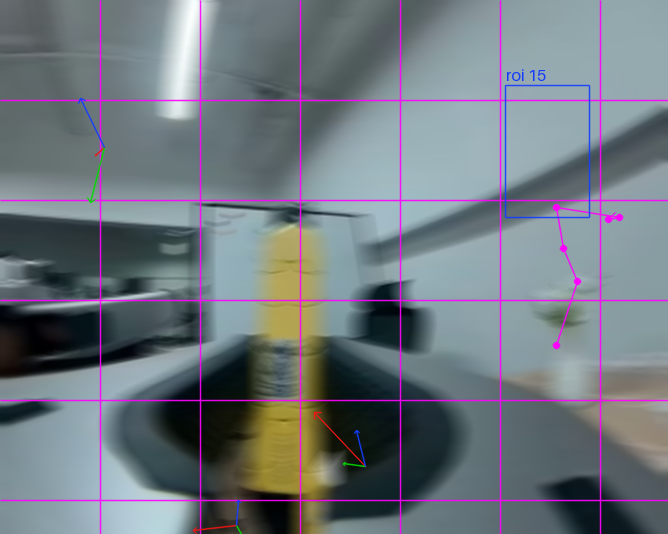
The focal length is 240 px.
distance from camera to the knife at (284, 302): 0.1 metres.
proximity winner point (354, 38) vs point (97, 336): Point (97, 336).
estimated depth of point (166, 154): 2.5 metres.
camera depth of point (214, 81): 1.8 metres.
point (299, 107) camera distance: 2.2 metres.
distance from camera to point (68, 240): 3.1 metres.
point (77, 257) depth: 3.2 metres.
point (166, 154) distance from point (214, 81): 1.4 metres.
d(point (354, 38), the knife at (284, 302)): 2.4 metres.
